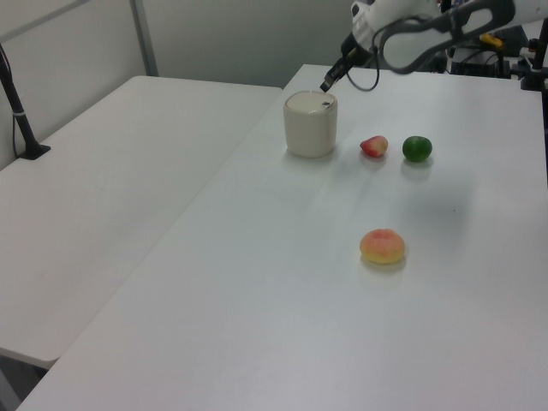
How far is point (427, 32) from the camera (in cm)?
98.4
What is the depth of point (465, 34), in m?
0.96
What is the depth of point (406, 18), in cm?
108.7
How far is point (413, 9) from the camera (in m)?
1.07
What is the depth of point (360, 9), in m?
1.17
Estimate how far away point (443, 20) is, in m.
0.96
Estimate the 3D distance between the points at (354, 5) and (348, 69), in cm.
14.2
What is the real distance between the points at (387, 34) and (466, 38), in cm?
15.2
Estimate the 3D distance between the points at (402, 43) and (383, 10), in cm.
12.2
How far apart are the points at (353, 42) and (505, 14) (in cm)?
34.6
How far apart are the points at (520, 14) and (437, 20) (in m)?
0.14
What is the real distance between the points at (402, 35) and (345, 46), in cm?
20.7
